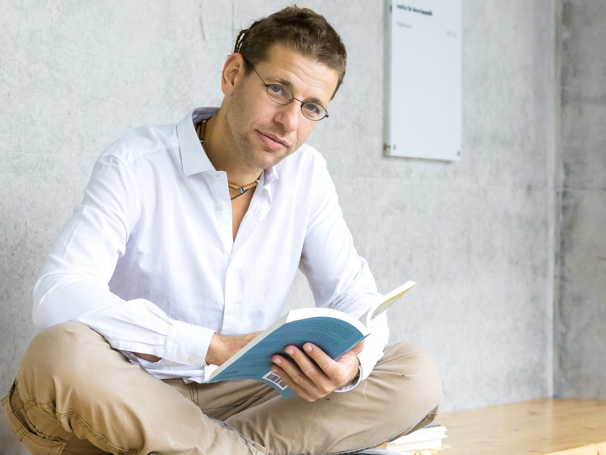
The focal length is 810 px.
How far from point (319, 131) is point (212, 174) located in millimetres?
1113

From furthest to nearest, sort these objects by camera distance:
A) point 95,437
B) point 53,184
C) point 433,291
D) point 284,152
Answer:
point 433,291 > point 53,184 > point 284,152 > point 95,437

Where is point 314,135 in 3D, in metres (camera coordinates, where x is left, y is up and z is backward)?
(-0.04, 0.34, -3.01)

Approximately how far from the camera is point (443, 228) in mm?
3492

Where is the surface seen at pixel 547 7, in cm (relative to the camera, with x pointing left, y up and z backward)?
(-118, 106, -393)

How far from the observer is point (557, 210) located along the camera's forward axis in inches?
155

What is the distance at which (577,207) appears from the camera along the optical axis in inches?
153

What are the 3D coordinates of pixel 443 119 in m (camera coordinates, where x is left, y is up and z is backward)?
(-0.60, 0.46, -3.46)

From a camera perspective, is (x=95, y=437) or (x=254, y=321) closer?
(x=95, y=437)

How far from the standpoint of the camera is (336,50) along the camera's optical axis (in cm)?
192

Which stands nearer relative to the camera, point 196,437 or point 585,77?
point 196,437

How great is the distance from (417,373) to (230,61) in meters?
0.87

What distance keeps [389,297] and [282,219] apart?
0.59m

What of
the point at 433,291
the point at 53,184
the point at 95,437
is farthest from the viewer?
the point at 433,291

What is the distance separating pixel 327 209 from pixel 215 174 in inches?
14.5

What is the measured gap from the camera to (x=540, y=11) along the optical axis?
12.8 feet

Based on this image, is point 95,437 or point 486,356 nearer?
point 95,437

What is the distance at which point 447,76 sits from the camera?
136 inches

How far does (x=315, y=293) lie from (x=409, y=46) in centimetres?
148

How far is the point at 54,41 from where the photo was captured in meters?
2.32

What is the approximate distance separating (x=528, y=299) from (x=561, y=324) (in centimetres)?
24

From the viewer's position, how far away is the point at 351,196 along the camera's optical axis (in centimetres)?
314

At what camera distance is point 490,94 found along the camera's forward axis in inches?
145
